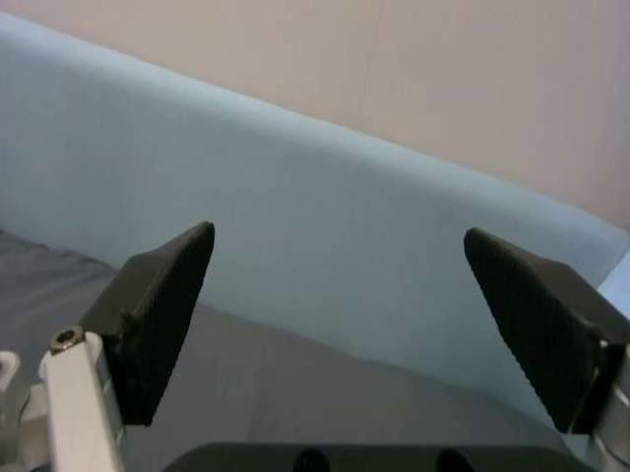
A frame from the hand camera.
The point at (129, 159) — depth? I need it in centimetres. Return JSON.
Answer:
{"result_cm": 70.9}
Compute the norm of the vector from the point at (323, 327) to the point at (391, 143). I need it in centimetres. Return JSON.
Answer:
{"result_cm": 37.4}
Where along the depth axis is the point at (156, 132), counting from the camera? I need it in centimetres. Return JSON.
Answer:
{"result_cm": 69.3}
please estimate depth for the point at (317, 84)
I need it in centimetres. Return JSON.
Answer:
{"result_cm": 75.9}
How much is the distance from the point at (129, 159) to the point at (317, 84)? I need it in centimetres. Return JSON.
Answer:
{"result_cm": 44.7}
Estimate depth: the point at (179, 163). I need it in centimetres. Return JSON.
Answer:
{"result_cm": 70.3}
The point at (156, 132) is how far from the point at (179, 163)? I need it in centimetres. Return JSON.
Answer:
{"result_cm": 7.0}
